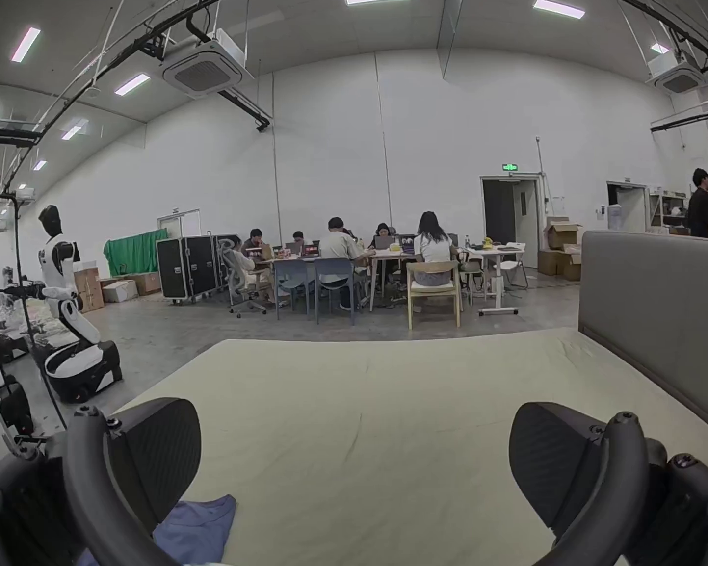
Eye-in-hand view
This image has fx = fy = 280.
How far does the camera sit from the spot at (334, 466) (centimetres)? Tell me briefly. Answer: In camera coordinates, the spot at (334, 466) has a depth of 59.7 cm.
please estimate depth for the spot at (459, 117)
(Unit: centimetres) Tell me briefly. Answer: The spot at (459, 117) appears at a camera distance of 517.5 cm.
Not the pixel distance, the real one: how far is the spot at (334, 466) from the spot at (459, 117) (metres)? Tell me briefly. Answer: A string stretched from the spot at (334, 466) to the spot at (459, 117) would measure 6.585 m.
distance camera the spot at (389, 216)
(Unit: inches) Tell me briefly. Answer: In camera coordinates, the spot at (389, 216) has a depth of 229.2 in.
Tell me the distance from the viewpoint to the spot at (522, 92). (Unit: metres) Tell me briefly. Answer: From the viewpoint of this photo, the spot at (522, 92) is 4.757 m away.
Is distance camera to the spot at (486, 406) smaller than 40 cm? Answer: No.
